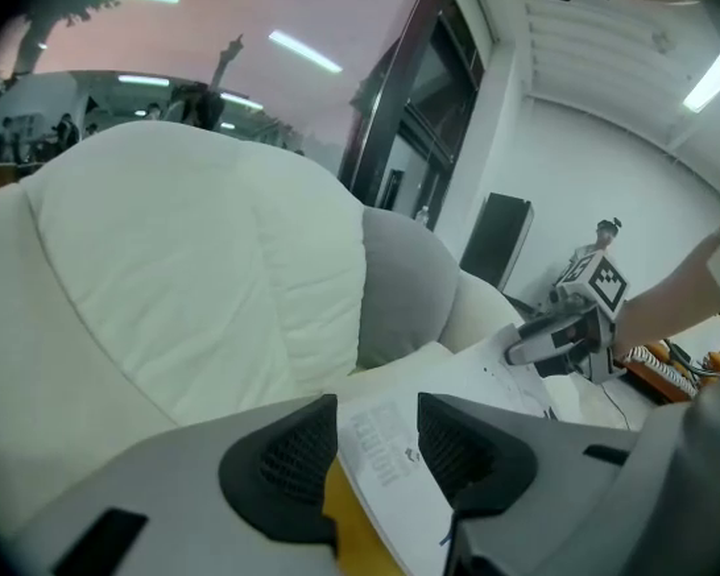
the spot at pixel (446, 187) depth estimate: 5.4 ft
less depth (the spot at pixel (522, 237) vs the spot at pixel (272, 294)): the spot at pixel (272, 294)
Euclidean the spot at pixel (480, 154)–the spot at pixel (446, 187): 1.4 ft
